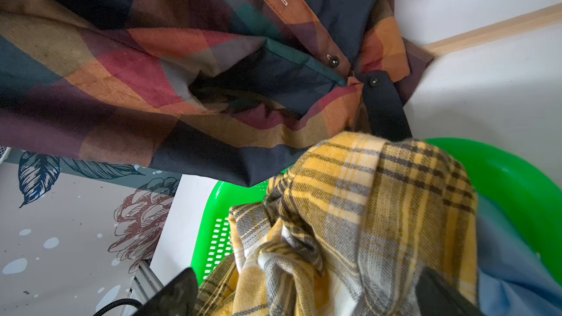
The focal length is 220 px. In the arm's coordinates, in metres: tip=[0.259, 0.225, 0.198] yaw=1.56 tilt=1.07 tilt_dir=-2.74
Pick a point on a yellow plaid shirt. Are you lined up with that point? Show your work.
Yellow plaid shirt: at (365, 213)
Spot straight below the gripper: (360, 277)
Error right in the picture ≈ 0.014 m
Error up in the picture ≈ 0.031 m
Picture right, in the arm's axes = (cos(yaw), sin(yaw)) = (cos(1.56), sin(1.56)) = (0.011, 1.000)
Picture up, in the arm's axes = (-sin(yaw), cos(yaw)) = (-1.000, 0.011)
Move = error right × picture right + error up × picture up = 0.014 × (0.011, 1.000) + 0.031 × (-1.000, 0.011) = (-0.031, 0.014) m
Goal = tip + move = (0.259, 0.225) + (-0.031, 0.014) = (0.228, 0.239) m
Distance to move = √((-0.031)² + 0.014²) = 0.034 m
Lined up (within 0.02 m)? 0.034 ≥ 0.02, so no
